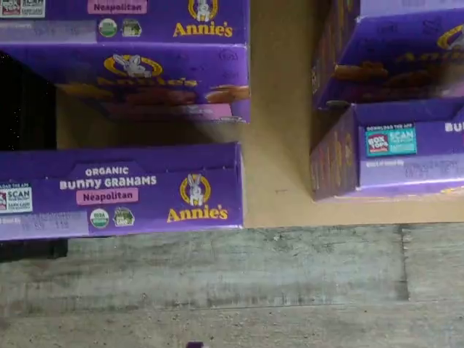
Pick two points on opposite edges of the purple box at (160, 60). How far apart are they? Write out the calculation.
Physical size ≈ 13.3 cm
Edges: (20, 60), (248, 60)
Size in pixels = 248 - 20 = 228 px
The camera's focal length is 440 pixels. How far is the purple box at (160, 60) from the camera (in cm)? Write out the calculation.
Depth = focal length * physical size / size in pixels = 440 * 13.3 / 228 = 25.7 cm
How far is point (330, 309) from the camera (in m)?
0.476
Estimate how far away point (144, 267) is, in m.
0.494
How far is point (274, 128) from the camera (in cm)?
42.7
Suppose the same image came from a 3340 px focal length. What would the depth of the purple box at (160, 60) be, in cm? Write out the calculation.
Depth = focal length * physical size / size in pixels = 3340 * 13.3 / 228 = 194.8 cm
